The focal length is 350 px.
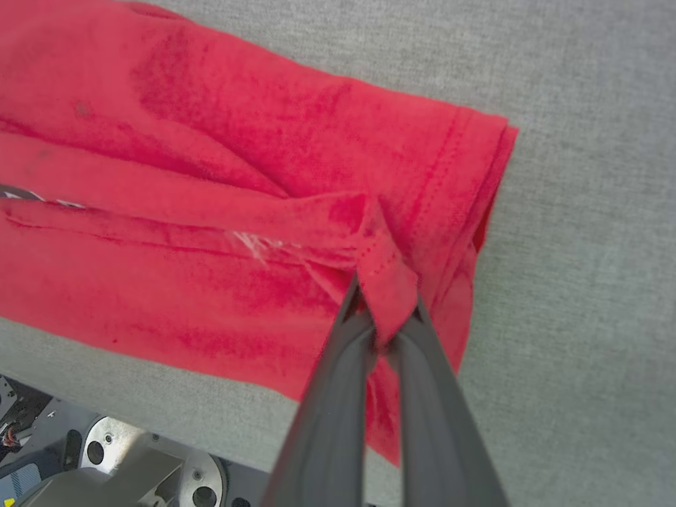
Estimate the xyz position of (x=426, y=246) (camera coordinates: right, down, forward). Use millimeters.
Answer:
(28, -2, 108)

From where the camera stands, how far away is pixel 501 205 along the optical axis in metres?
0.118

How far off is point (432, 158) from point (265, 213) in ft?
0.186

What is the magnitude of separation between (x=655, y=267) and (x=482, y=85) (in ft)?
0.293

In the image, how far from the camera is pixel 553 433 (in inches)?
4.78

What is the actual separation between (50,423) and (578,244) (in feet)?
1.914

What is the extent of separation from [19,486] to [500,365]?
555 mm

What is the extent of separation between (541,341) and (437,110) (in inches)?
3.56

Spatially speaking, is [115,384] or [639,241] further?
[115,384]

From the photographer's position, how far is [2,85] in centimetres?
14.7

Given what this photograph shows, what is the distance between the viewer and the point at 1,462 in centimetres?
45.1

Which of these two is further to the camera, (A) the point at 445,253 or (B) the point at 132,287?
(B) the point at 132,287

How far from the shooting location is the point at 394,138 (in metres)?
0.111

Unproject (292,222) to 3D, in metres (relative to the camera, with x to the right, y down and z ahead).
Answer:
(-0.014, -0.010, 0.111)

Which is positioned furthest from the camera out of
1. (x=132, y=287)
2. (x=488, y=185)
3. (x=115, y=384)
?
(x=115, y=384)

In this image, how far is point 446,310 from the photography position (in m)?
0.113

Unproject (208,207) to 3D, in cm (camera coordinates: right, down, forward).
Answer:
(-4.3, -1.5, 11.8)

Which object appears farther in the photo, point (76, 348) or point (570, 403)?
point (76, 348)

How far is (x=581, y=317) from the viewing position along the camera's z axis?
0.114 metres

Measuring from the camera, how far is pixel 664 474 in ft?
0.372

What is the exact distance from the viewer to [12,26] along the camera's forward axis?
14.9 centimetres

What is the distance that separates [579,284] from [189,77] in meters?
0.156

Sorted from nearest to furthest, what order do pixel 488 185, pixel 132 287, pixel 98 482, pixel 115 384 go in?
pixel 488 185 → pixel 132 287 → pixel 115 384 → pixel 98 482
